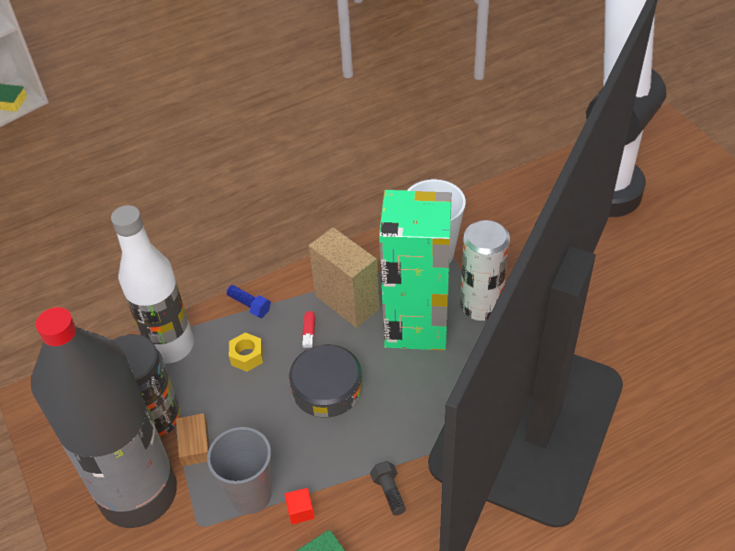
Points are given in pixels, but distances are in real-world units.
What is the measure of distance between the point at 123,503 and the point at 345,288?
0.353m

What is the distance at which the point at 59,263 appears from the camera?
228.2 cm

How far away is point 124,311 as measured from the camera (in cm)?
217.4

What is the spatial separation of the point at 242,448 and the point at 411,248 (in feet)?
0.922

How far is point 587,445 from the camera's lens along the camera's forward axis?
103.2cm

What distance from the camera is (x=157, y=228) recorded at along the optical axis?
234.4 cm

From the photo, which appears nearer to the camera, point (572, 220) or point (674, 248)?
point (572, 220)

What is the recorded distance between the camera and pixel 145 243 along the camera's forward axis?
1.009 m

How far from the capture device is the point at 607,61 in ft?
3.674

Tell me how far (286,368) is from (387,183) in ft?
4.401

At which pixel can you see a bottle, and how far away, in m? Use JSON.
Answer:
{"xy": [102, 421], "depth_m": 0.847}

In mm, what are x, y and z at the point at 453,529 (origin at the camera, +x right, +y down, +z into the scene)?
(70, 208, 760)

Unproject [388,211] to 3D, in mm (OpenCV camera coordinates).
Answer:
(22, -69, 1009)

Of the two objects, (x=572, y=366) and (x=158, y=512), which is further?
(x=572, y=366)

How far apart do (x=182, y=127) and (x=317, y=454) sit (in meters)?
1.722

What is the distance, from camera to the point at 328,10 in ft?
9.597

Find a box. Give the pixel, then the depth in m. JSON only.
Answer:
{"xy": [415, 268], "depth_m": 1.022}

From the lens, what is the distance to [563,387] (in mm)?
992

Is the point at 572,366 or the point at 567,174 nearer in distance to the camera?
the point at 567,174
